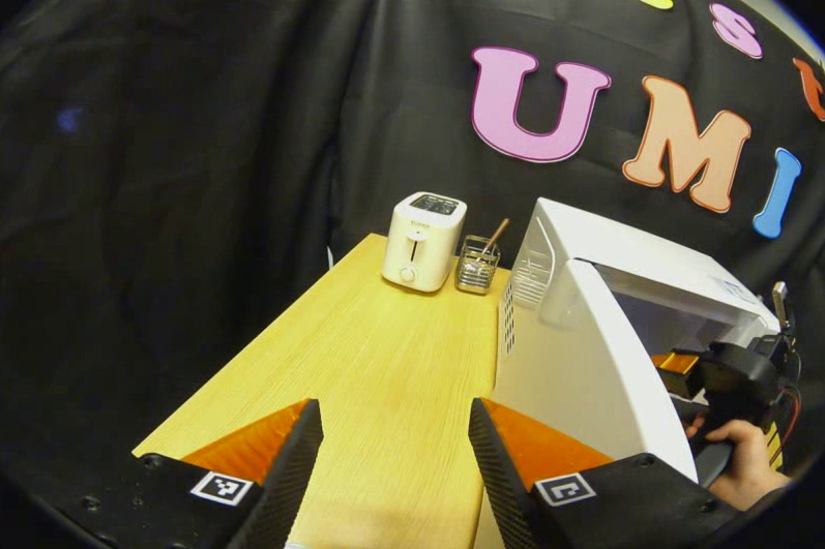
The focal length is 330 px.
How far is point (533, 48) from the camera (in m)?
0.568
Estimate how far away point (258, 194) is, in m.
0.626
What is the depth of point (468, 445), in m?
0.322
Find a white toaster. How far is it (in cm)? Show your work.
Position in the image: (422, 241)
Edge pixels: (388, 233), (454, 249)
Size in pixels = sqrt((454 - 388)**2 + (249 - 233)**2) = 68 px
Actual size ~ 12.5 cm
Depth = focal length * actual size / size in pixels = 330 * 12.5 / 68 = 60.7 cm
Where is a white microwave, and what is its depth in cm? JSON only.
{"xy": [627, 264], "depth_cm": 29.2}
